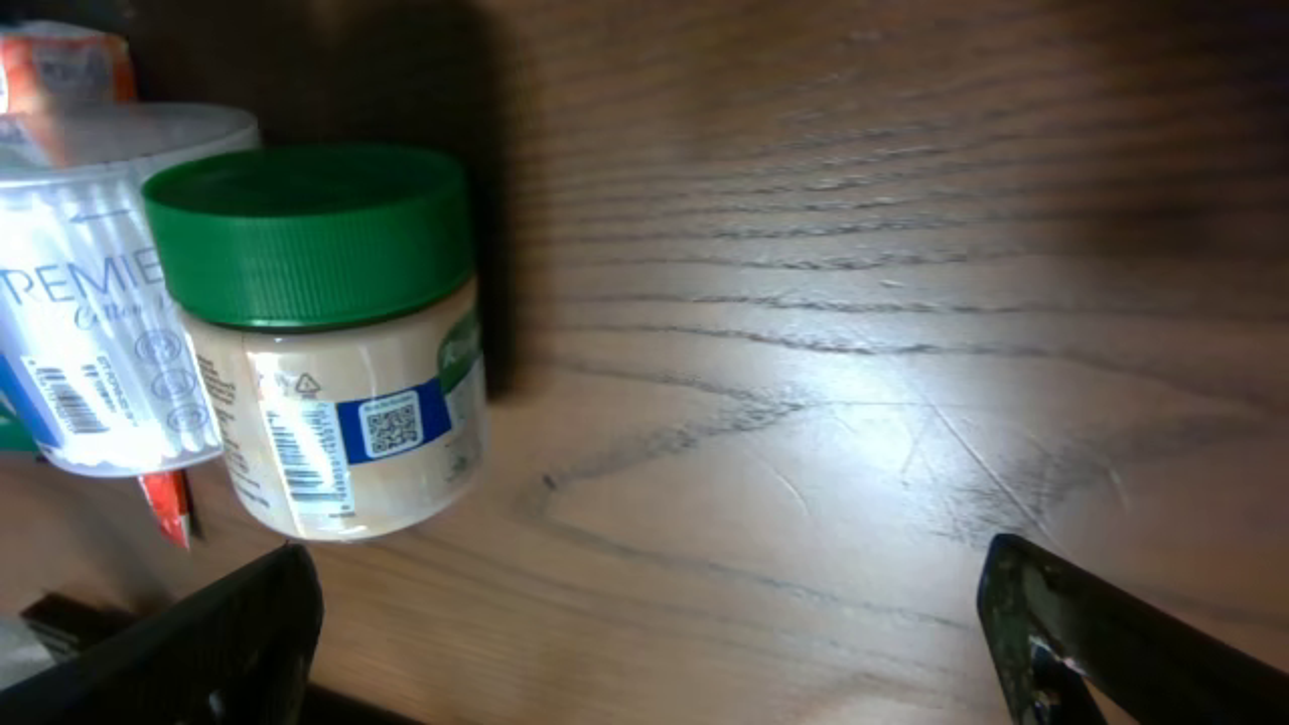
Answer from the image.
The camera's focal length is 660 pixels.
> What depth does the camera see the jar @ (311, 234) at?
Approximately 12.3cm.
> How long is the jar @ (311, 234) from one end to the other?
Approximately 9.4cm.
